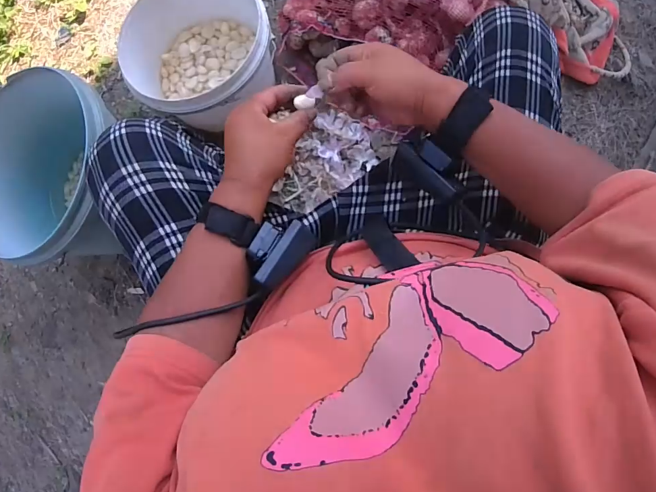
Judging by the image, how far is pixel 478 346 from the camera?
20.0 cm

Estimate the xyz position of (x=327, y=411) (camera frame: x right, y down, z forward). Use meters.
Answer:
(0.000, 0.090, 0.214)

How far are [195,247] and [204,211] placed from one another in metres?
0.03

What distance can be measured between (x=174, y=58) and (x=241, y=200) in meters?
0.55

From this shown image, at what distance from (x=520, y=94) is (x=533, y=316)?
11.27 inches

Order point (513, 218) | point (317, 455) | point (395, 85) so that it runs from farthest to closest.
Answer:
1. point (513, 218)
2. point (395, 85)
3. point (317, 455)

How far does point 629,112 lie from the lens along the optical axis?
0.76 meters

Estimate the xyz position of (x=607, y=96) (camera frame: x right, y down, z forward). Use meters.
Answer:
(0.677, -0.326, 0.784)

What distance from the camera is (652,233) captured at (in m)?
0.22

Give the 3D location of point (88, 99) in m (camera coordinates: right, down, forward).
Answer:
(-0.345, -0.202, 0.498)

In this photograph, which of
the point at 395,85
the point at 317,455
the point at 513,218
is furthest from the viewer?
the point at 513,218

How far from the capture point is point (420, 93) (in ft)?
1.07

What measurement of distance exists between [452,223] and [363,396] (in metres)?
0.25

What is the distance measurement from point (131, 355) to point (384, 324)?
193mm

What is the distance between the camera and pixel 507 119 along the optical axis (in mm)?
303

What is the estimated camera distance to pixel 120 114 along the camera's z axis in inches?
32.75

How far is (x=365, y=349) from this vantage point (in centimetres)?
24.4

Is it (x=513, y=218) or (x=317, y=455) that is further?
(x=513, y=218)

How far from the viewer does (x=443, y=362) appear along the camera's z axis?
0.681 feet

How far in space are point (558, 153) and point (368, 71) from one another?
6.88 inches

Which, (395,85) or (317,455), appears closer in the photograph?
(317,455)

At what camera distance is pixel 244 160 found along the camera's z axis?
36.1 centimetres
